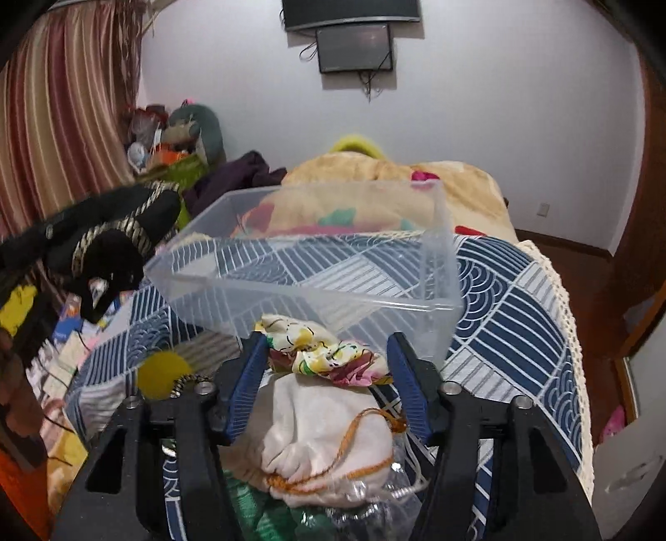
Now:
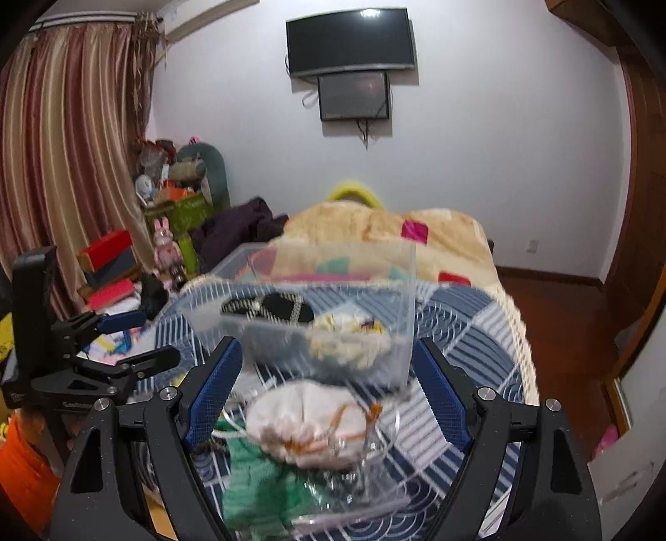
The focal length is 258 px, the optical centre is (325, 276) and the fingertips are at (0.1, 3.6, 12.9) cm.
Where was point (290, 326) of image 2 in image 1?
[286, 287]
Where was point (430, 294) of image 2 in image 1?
[458, 247]
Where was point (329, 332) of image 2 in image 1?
[335, 293]
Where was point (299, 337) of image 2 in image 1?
[298, 301]
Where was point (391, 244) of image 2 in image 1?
[402, 194]
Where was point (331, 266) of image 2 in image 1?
[335, 218]
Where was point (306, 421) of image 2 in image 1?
[299, 441]
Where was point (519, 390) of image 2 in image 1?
[571, 371]
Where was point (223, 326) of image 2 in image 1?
[204, 292]
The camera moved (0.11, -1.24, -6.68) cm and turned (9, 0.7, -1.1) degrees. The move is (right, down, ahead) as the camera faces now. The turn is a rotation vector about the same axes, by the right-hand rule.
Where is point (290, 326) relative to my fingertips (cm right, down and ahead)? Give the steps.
In image 1: (286, 287)
Lens distortion: small
Corrected for the turn = (286, 287) rotated by (-9, -0.7, 1.1) degrees = (281, 327)
Shift in x = 281 - 290 = -9 px, too small to triangulate
Depth ≈ 21.2 cm
Right of the camera = (x - centre x) * depth / focal length = (290 - 325) * 21.2 / 258 = -2.9 cm
Down from the camera = (y - centre y) * depth / focal length = (326 - 276) * 21.2 / 258 = 4.1 cm
From the fingertips = (right, down, depth) - fingertips = (-2.9, 4.1, 21.2) - (0.1, 3.6, 12.9) = (-3.0, 0.5, 8.3) cm
Between the fingers? no
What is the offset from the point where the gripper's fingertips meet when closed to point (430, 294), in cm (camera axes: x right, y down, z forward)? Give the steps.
In image 1: (458, 247)
Lens distortion: too large to triangulate
Depth ≈ 31.3 cm
Right of the camera ≈ 13.5 cm
Down from the camera ≈ 2.3 cm
From the fingertips = (right, down, depth) - fingertips = (13.5, 2.3, 31.3) - (0.1, 3.6, 12.9) = (13.4, -1.3, 18.4) cm
Between the fingers? no
